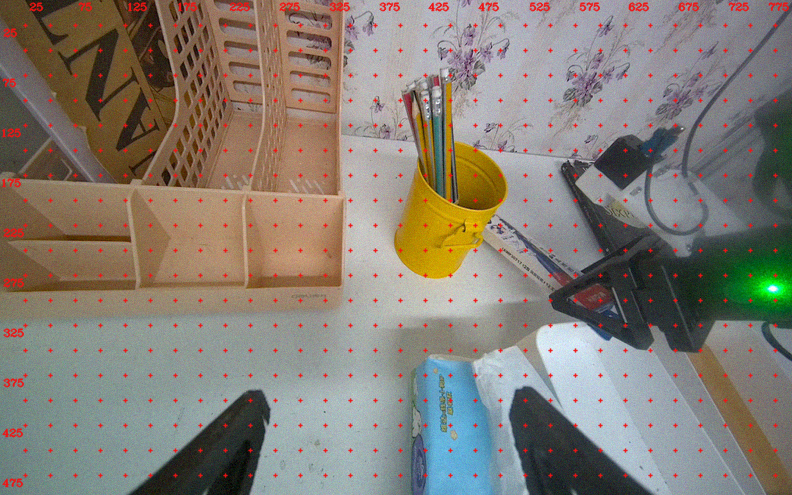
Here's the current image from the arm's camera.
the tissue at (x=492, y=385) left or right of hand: Right.
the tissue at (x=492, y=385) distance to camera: 19.5 centimetres.
